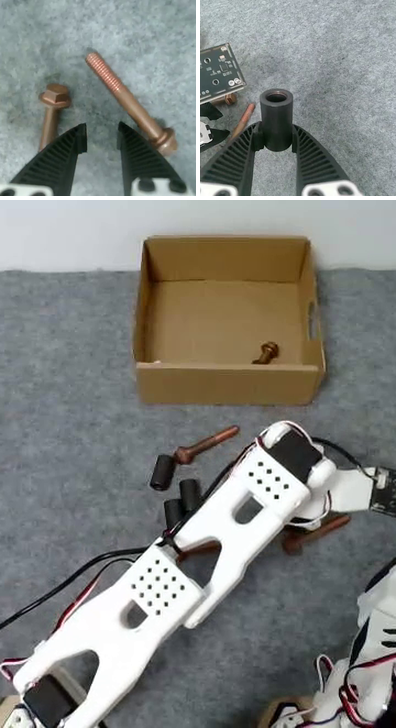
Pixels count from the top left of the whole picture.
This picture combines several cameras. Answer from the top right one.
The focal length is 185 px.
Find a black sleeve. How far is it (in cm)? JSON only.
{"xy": [276, 116], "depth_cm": 11.0}
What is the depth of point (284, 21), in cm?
30.0
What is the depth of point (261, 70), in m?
0.273
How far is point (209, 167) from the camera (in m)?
0.085
